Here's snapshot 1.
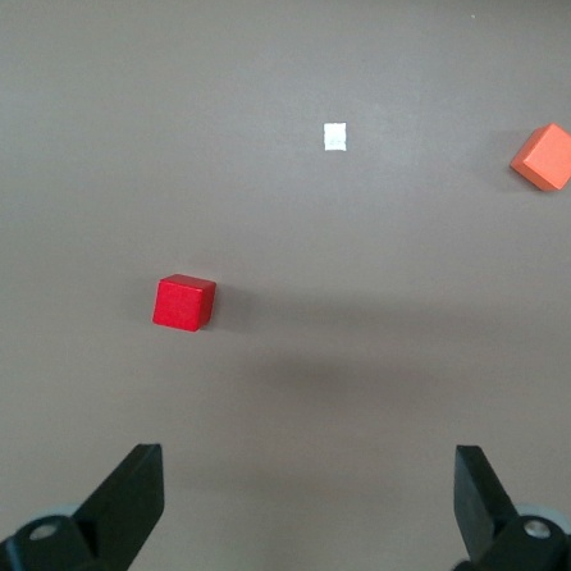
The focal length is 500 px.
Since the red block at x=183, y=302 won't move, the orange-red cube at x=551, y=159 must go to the left in the image to meet it.
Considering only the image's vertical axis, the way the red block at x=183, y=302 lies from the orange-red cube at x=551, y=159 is down.
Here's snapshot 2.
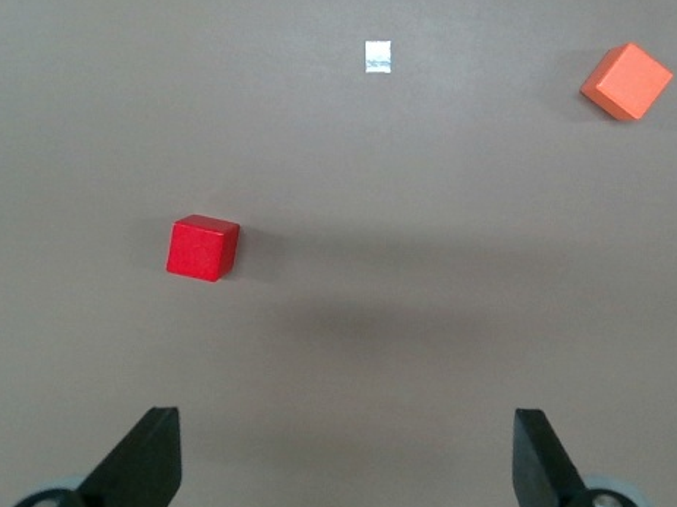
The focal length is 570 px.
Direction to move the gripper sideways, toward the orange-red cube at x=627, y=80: right.
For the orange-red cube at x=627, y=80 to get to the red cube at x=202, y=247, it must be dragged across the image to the left.
